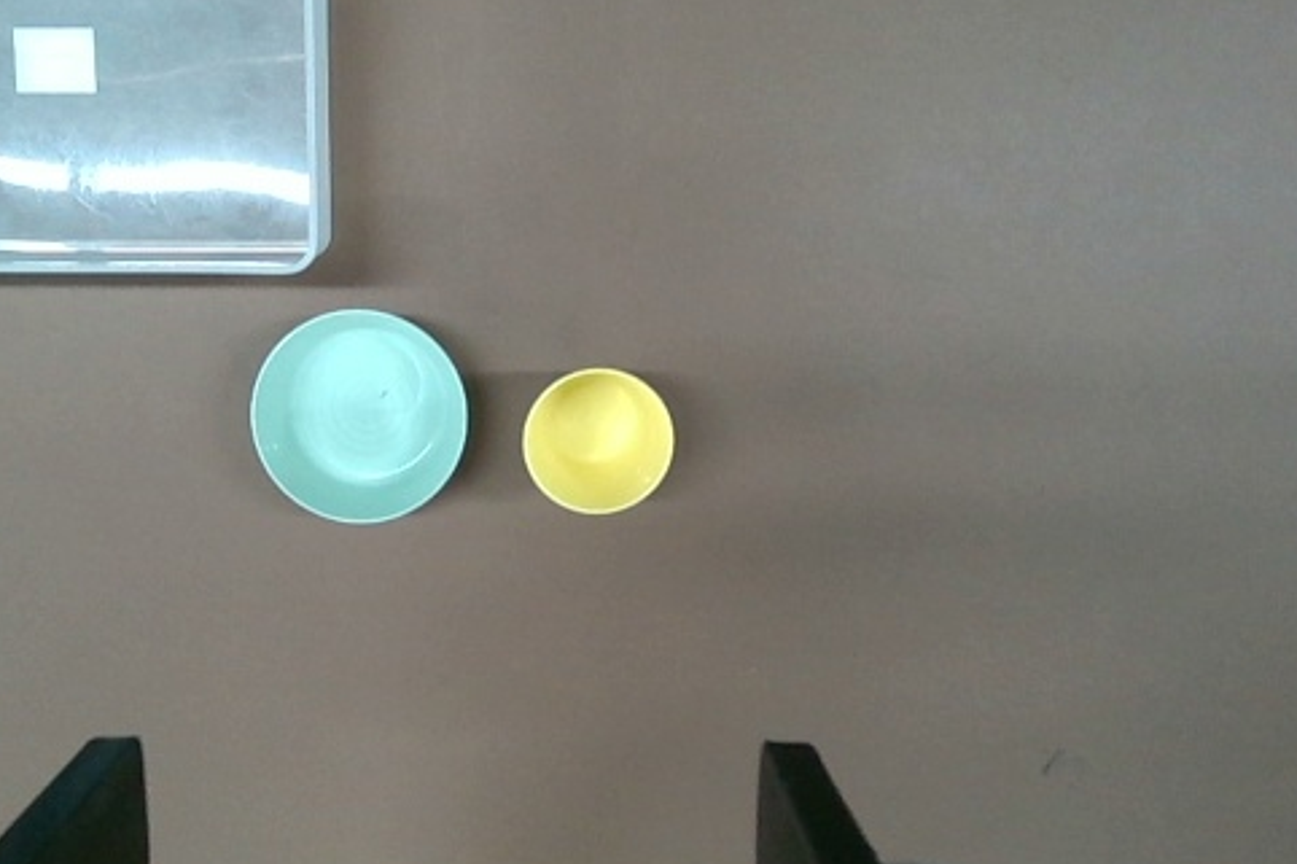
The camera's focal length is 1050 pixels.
1. Please state how far the white label seen at (52, 55) has to travel left/right, up/down and forward/back, in directions relative to the camera, to get to the yellow cup seen at (601, 437). Report lengths in cm.
Right 31.2 centimeters, then down 21.7 centimeters, then forward 2.6 centimeters.
2. Is the yellow cup wider than 10 centimeters in width?
No.
3. Horizontal position check: is the white label right or left of the mint-green bowl seen at (356, 399) in the image?
Left.
4. Tell me whether the mint-green bowl seen at (356, 399) needs to go down or up in the image to reach the white label.
Up.
